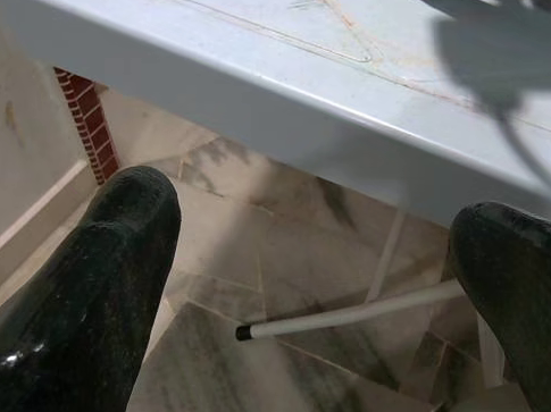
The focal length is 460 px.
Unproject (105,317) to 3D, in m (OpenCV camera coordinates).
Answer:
(-0.024, 0.015, 0.064)

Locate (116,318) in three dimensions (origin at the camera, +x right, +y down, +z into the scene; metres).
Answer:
(-0.023, 0.016, 0.068)

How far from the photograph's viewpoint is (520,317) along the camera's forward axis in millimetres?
80

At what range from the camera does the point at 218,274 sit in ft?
2.97

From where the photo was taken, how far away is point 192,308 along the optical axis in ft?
2.86

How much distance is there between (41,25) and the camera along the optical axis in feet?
0.70

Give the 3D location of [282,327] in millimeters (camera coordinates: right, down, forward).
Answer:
(11, 215, 819)

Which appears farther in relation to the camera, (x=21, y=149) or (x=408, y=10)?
(x=21, y=149)

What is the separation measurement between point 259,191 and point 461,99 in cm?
83.0

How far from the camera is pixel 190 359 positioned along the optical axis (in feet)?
2.72

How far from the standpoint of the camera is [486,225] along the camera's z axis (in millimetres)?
89

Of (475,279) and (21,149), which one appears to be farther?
(21,149)

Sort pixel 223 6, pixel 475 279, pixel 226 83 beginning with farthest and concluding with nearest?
pixel 223 6
pixel 226 83
pixel 475 279

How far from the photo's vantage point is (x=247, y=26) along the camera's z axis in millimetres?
203

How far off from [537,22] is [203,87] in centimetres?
17.0

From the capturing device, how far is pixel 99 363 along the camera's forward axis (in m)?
0.06

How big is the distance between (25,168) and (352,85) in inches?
31.30

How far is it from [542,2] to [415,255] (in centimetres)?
75.7

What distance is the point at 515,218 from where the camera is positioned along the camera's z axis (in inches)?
3.31

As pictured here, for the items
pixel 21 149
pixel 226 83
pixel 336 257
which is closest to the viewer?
pixel 226 83

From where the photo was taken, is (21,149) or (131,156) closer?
(21,149)

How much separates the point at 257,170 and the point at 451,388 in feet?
1.92

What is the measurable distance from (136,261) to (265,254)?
2.819ft
